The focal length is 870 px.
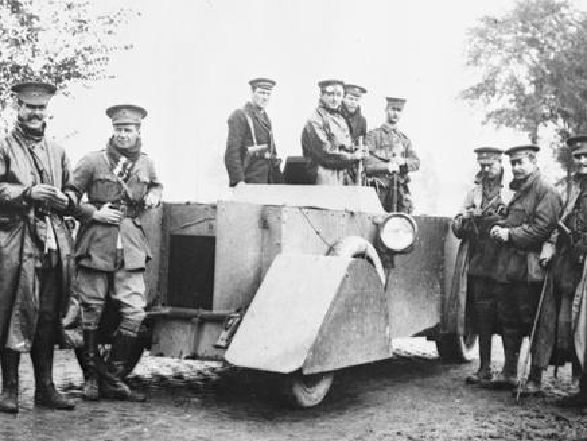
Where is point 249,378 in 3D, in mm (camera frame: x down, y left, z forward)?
(1283, 359, 7148)

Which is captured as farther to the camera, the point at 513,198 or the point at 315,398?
the point at 513,198

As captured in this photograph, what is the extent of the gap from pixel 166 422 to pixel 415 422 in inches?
63.8

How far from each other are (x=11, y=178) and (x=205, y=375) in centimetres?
275

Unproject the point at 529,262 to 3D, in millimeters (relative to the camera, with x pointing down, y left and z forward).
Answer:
(319, -1824, 6785)

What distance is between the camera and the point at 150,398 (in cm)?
625

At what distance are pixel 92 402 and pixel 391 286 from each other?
248cm

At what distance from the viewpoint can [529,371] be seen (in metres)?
7.05

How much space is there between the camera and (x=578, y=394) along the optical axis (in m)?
6.44

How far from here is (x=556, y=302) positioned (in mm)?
6569

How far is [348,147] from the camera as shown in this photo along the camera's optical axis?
781 centimetres

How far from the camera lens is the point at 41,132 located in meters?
5.69

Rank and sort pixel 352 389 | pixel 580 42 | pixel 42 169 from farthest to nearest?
pixel 580 42
pixel 352 389
pixel 42 169

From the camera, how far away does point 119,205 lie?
6.07 m

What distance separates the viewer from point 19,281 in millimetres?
5374

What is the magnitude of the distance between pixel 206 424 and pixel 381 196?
12.7ft

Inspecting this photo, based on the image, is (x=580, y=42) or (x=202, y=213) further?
(x=580, y=42)

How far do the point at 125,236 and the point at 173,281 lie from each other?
74 centimetres

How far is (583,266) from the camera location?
6.41 meters

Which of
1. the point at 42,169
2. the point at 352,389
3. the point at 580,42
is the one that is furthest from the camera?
the point at 580,42

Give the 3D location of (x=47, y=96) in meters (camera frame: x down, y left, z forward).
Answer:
(-0.82, 1.63, 5.67)

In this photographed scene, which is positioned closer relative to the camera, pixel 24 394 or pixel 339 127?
pixel 24 394

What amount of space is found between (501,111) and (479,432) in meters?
25.7
